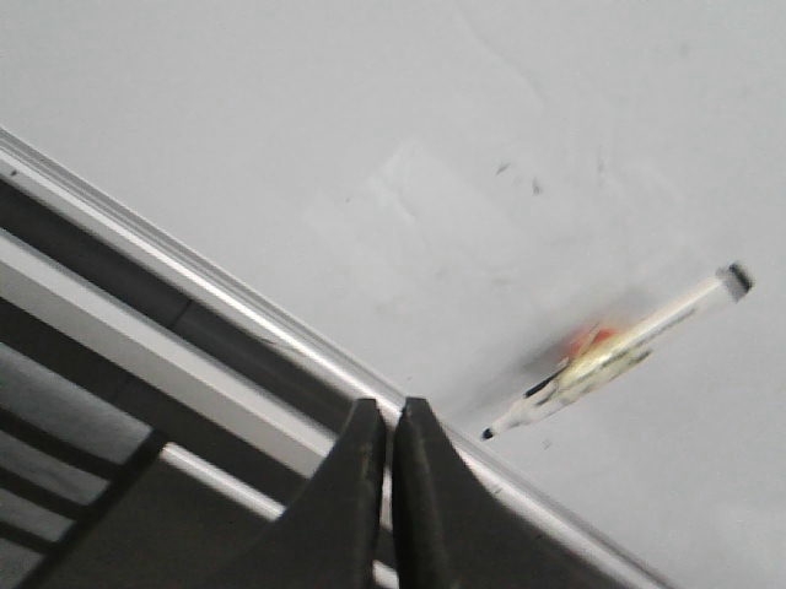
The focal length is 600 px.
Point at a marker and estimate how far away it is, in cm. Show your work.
Pixel: (607, 352)
Edges: (496, 419), (743, 268)
Apparent size = sqrt((743 - 496)^2 + (419 - 268)^2) = 289 px
Real size: about 14.0 cm
Distance from the camera = focal length * real size / apparent size = 600 * 14.0 / 289 = 29.1 cm
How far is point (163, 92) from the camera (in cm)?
24.6
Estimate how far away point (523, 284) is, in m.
0.286
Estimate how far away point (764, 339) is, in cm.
30.3
